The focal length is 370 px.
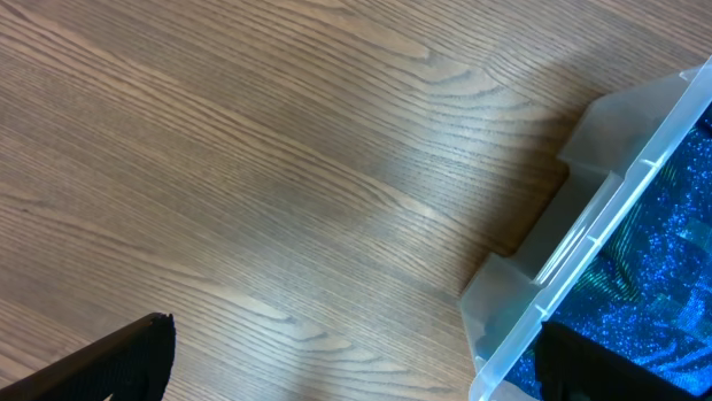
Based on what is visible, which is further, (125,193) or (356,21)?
(125,193)

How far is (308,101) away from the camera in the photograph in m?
0.337

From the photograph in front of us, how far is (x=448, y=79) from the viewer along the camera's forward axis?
0.327 m

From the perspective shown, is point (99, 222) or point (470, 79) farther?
point (99, 222)

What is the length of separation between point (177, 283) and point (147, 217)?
72 mm

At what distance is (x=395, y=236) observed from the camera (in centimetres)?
35.5

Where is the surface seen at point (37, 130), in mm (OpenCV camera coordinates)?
(-308, -68, 355)

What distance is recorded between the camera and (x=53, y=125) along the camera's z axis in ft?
1.158

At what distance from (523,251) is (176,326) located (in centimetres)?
35.5

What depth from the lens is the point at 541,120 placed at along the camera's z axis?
329 mm

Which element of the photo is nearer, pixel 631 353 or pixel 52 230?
pixel 631 353

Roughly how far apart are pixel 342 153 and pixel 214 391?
29.1 cm

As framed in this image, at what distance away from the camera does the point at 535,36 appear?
31.7 cm

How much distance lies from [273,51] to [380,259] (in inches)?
8.43

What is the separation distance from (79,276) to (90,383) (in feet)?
1.301

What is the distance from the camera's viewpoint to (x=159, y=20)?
330 millimetres

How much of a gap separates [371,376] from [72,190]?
354mm

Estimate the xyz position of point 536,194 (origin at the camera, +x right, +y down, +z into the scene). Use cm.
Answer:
(16.6, -0.5, 34.2)

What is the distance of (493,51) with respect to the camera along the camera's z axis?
32.1 centimetres

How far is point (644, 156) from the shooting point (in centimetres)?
20.2

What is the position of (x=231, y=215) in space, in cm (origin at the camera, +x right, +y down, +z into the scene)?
(-12.1, 1.4, 36.0)
